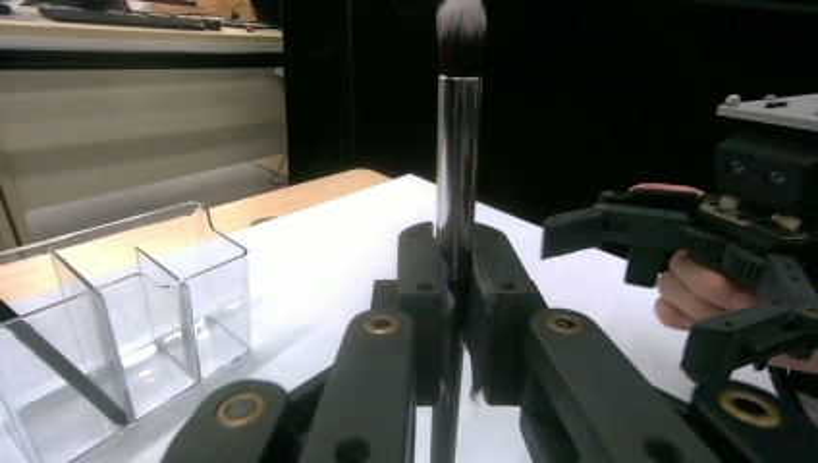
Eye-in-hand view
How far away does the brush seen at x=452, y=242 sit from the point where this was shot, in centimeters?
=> 9.0cm from the camera.
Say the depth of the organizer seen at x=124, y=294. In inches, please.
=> Close to 8.2in.
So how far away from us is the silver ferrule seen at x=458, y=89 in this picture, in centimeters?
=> 8.0cm from the camera.
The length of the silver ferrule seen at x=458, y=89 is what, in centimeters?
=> around 4.1cm
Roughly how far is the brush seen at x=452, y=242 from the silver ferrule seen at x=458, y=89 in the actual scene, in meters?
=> approx 0.031m
